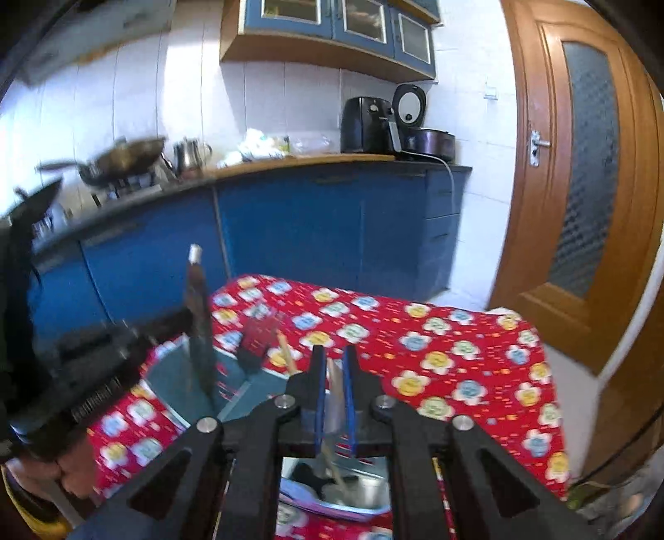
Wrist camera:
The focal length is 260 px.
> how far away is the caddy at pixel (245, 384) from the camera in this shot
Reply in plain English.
The distance between the lens and the caddy at pixel (245, 384) is 18.0 cm.
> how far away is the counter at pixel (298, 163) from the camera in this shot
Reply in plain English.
The distance between the lens and the counter at pixel (298, 163) is 60.9 cm.
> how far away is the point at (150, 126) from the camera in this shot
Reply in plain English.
The distance between the lens and the point at (150, 126) is 66.8 cm.
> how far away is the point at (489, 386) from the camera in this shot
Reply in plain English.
The distance between the lens and the point at (489, 386) is 25.2 cm.
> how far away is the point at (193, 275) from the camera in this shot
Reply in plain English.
The distance between the lens and the point at (193, 275) is 15.9 cm.
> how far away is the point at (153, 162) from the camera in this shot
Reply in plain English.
The distance between the lens and the point at (153, 162) is 57.7 cm.
